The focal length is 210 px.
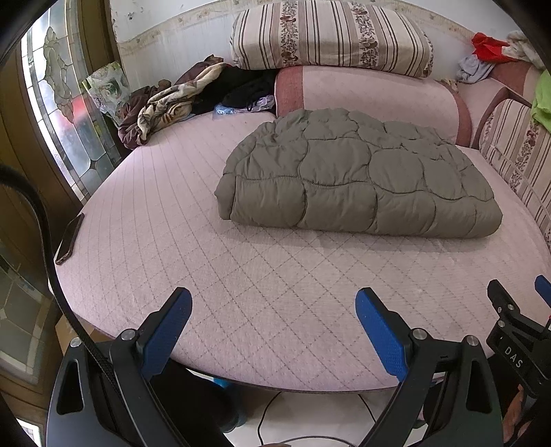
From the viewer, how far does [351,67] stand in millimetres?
569

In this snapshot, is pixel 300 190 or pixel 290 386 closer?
pixel 290 386

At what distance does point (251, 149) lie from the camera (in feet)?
1.120

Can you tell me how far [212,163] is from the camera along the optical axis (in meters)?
0.491

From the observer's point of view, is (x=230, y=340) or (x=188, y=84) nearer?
(x=230, y=340)

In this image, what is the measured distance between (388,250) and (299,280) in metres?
0.149

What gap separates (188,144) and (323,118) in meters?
0.418

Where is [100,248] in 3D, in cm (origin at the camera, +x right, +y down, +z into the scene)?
(-35.9, 3.7, 32.9)

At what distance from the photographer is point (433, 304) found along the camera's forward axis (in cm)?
22.1

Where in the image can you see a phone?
(69, 237)

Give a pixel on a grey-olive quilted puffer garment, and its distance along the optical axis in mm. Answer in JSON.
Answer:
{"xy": [358, 175], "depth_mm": 265}

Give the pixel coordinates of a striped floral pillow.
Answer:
(330, 34)

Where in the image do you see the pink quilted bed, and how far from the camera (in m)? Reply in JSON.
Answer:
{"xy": [240, 292], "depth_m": 0.268}

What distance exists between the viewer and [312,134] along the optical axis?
0.327 meters

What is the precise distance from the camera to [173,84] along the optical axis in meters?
0.833

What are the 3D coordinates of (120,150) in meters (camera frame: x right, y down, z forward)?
(-0.836, -0.435, 0.869)

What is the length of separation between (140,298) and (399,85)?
948mm

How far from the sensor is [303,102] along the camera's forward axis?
0.634 metres

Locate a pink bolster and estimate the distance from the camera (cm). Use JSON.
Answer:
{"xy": [372, 96], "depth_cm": 56.6}

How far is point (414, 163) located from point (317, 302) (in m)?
0.263

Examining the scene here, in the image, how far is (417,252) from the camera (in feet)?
0.927

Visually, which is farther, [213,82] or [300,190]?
[213,82]
